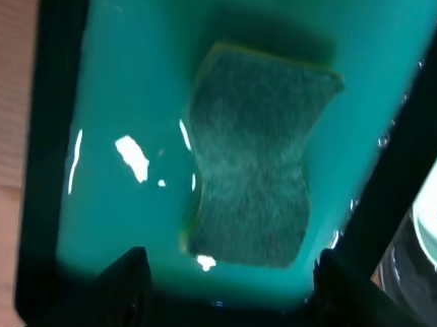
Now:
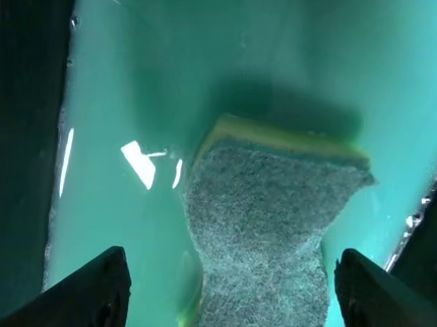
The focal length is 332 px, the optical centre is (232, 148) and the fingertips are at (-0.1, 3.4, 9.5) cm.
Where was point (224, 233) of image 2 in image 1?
[220, 136]
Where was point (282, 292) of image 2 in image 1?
[269, 194]
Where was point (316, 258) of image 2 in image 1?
[298, 168]
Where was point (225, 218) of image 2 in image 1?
[221, 121]
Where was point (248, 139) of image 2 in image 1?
[240, 51]
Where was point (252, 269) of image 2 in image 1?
[244, 170]
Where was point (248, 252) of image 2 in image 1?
[240, 151]
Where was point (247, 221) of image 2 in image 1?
[239, 123]
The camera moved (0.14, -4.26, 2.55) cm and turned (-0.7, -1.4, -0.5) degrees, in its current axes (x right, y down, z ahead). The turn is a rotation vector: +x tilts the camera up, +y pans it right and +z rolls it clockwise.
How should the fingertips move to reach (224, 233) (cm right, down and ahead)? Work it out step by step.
Same point in image 1: (220, 136)
Lens distortion: small
With the camera's turn undone = (220, 136) rotated by (0.7, 1.4, 0.5) degrees = (228, 132)
Disparity in y = 132 − 233 = -101 px
Pixels from centre = 132 − 148 = -16 px
Depth = (focal length × move down − pixels from centre × move ahead) / disparity = (332 × (-4.26) − (-16) × 2.55) / (-101) = (-1414.32 − (-40.8)) / (-101) = -1373.52 / (-101) = 13.6 cm
Right of the camera = (x − centre x) × depth / focal length = (224 − 232) × 13.6 / 332 = -0.3 cm
Down from the camera = (y − centre y) × depth / focal length = (233 − 148) × 13.6 / 332 = 3.5 cm
From the fingertips = (right, down, depth) − fingertips = (-0.3, 3.5, 13.6) − (-0.1, 3.4, 9.5) = (-0.2, 0.1, 4.1) cm
Would the fingertips close on that exact spot? no
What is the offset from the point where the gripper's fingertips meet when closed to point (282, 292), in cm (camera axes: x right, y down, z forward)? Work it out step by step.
Same point in image 1: (269, 194)
Lens distortion: small
With the camera's turn undone = (269, 194) rotated by (0.7, 1.4, 0.5) degrees = (277, 190)
Disparity in y = 190 − 292 = -102 px
Pixels from centre = 190 − 148 = 42 px
Depth = (focal length × move down − pixels from centre × move ahead) / disparity = (332 × (-4.26) − 42 × 2.55) / (-102) = (-1414.32 − 107.1) / (-102) = -1521.42 / (-102) = 14.9 cm
Right of the camera = (x − centre x) × depth / focal length = (282 − 232) × 14.9 / 332 = 2.2 cm
Down from the camera = (y − centre y) × depth / focal length = (292 − 148) × 14.9 / 332 = 6.5 cm
From the fingertips = (right, down, depth) − fingertips = (2.2, 6.5, 14.9) − (-0.1, 3.4, 9.5) = (2.3, 3.1, 5.4) cm
Would the fingertips close on that exact spot? no
